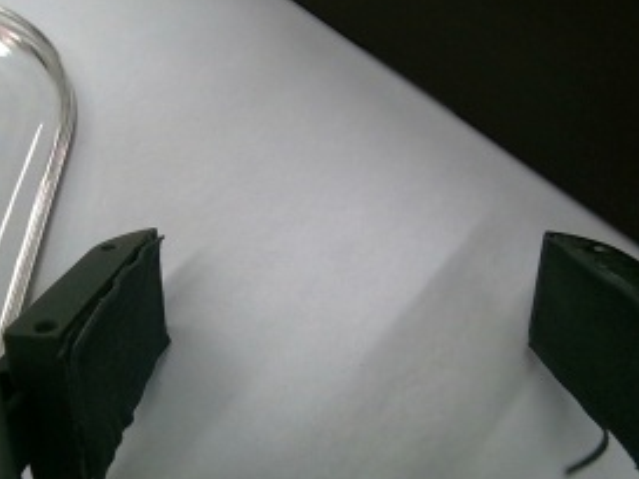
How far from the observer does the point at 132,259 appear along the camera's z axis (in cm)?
7.9

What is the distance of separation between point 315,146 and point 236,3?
55 millimetres

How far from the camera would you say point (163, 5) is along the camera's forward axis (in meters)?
0.147

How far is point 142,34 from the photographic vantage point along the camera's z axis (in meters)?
0.142

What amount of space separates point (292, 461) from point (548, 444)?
2.09 inches

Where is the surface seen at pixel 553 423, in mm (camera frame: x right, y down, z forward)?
(49, 38, 108)

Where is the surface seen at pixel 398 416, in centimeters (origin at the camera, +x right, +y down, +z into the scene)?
(1.6, 3.7, 10.6)

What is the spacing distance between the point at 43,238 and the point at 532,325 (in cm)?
11.0

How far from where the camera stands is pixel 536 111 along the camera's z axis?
4.54 inches

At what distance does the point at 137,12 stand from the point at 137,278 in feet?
0.331

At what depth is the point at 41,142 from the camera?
0.126m

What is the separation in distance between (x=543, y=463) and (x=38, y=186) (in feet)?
0.422

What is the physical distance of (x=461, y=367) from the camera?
11.1cm

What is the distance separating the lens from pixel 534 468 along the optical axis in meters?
0.105

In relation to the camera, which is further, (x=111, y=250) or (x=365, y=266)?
(x=365, y=266)

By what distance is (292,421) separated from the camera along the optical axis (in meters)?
0.104

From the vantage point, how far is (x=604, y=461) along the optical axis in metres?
0.094

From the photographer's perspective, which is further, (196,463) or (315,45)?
(315,45)

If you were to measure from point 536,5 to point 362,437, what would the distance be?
0.091 meters

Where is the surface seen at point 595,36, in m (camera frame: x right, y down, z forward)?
(0.050, -0.037, 0.093)
